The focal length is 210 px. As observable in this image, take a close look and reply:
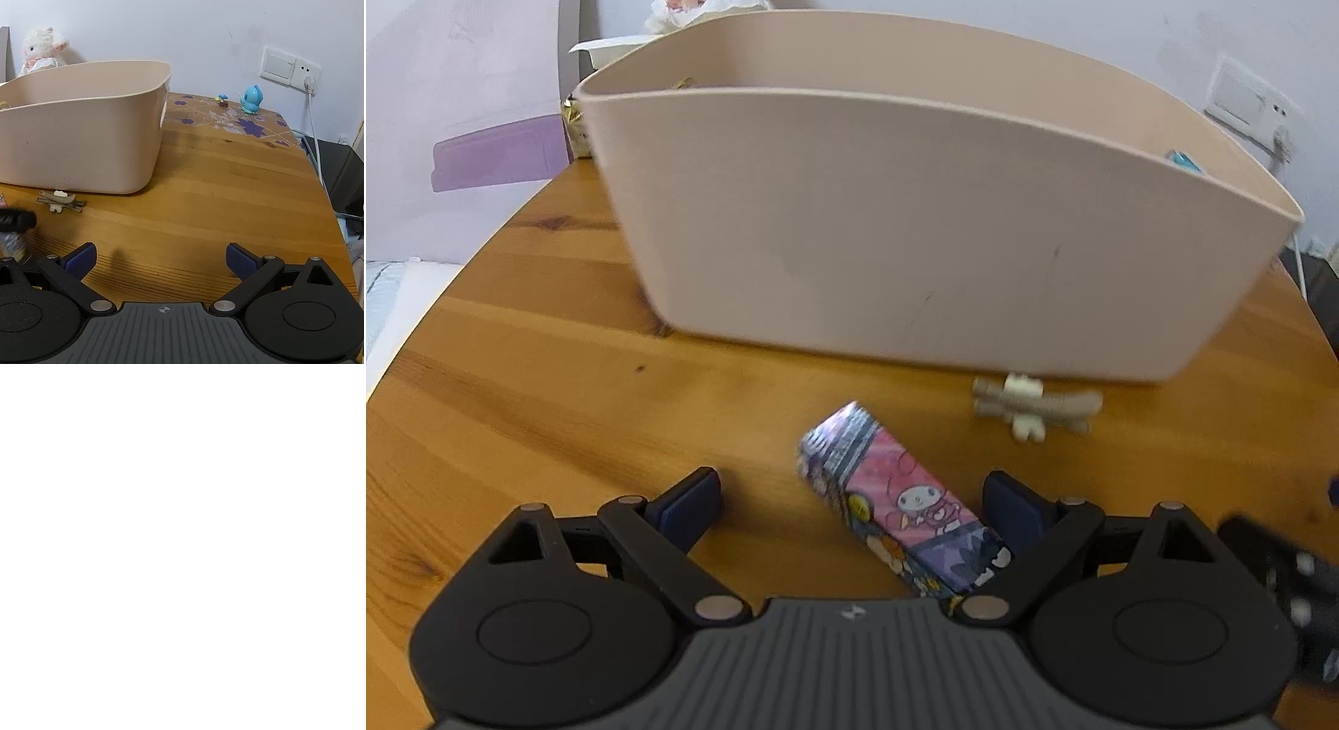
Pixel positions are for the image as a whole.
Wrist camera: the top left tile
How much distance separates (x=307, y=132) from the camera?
55.3 centimetres

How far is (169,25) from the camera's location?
0.419 meters

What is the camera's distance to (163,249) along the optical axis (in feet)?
0.616

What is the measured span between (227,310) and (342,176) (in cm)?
51.9

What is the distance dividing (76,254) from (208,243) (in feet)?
0.431

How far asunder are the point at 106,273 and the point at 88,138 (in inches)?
4.65

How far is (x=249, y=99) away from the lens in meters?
0.458

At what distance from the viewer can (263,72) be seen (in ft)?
1.539

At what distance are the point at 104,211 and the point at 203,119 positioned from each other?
0.287 metres

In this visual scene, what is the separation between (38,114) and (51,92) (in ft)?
0.779

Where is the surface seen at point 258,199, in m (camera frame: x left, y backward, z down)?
(-0.098, -0.253, 0.021)

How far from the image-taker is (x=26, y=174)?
196mm

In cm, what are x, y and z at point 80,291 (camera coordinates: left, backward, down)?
(3.4, -5.8, 3.7)

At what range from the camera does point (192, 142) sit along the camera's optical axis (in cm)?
33.8

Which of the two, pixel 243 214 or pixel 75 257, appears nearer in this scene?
pixel 75 257

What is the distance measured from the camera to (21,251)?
5.75 inches

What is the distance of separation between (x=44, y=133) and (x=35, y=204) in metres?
0.103

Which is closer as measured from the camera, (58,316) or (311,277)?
(58,316)

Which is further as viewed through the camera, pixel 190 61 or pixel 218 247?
pixel 190 61

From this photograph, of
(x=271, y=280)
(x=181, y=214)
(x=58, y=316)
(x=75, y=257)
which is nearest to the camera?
(x=58, y=316)

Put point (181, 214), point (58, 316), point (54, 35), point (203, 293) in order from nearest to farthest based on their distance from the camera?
point (58, 316) → point (203, 293) → point (181, 214) → point (54, 35)

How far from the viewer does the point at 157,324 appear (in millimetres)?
47

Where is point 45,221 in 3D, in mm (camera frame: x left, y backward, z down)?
(149, -192, 41)
